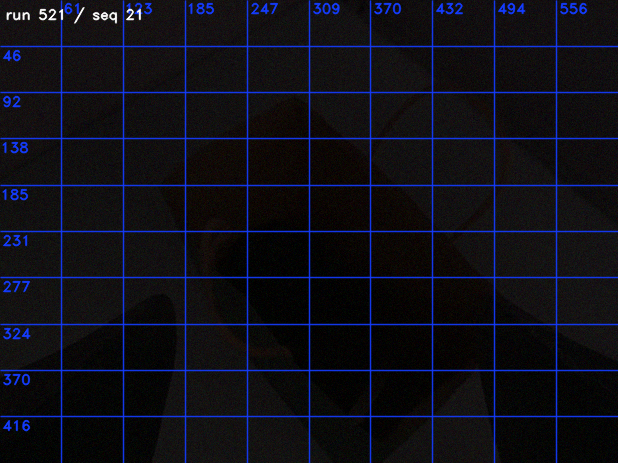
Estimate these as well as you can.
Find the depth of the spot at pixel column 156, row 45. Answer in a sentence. The photo places the spot at pixel column 156, row 45 at a depth of 28.7 in.
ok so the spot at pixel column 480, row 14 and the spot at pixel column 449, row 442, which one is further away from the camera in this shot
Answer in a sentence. Comparing the spot at pixel column 449, row 442 and the spot at pixel column 480, row 14, the more distant object is the spot at pixel column 480, row 14.
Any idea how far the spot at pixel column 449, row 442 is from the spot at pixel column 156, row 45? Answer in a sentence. The 3D distance between the spot at pixel column 449, row 442 and the spot at pixel column 156, row 45 comes to 21.9 in.
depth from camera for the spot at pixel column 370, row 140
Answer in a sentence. In camera coordinates, the spot at pixel column 370, row 140 has a depth of 29.0 in.
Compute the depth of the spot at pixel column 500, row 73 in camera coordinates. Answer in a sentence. The photo places the spot at pixel column 500, row 73 at a depth of 30.6 in.
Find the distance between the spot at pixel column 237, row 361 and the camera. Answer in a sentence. In camera coordinates, the spot at pixel column 237, row 361 has a depth of 23.7 in.
